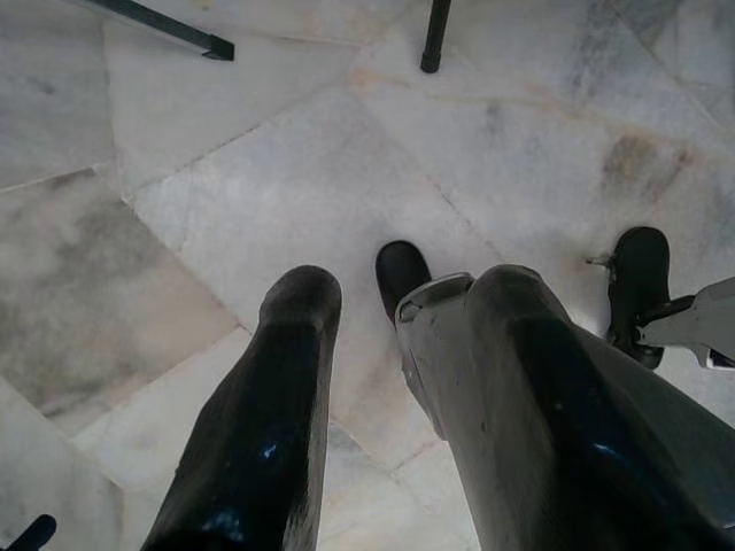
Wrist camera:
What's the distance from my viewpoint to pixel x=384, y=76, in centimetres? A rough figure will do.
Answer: Looks like 58 centimetres.
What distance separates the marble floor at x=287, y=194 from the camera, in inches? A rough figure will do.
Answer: Roughly 24 inches from the viewpoint.
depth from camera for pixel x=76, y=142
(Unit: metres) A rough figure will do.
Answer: I'd say 0.59 metres.
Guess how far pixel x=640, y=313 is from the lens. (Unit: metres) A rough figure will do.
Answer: The depth is 0.56 metres.
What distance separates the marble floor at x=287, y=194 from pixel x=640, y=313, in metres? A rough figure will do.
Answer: Roughly 0.46 metres.
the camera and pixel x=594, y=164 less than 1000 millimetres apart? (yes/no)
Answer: yes
